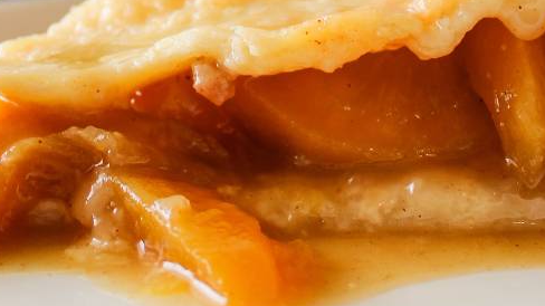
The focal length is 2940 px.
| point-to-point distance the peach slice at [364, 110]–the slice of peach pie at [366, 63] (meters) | 0.007 |
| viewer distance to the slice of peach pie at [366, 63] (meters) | 0.409 |
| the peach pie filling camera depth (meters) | 0.413 |
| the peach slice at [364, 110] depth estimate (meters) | 0.409 |
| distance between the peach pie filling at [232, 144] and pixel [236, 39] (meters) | 0.023 |
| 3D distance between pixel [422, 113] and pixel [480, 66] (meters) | 0.010 |
